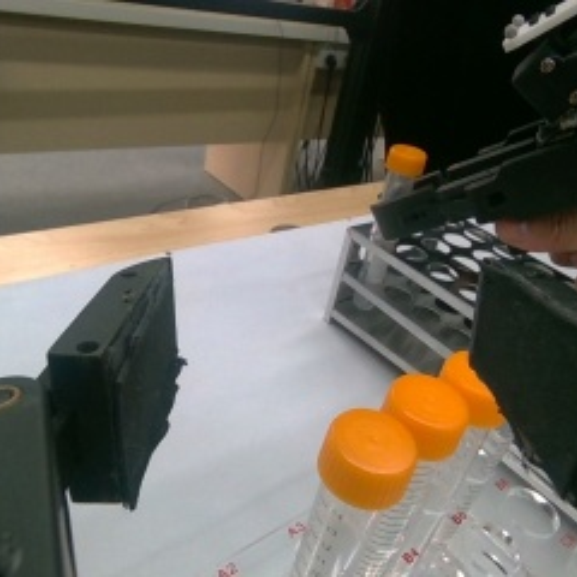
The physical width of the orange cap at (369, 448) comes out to 2 centimetres.
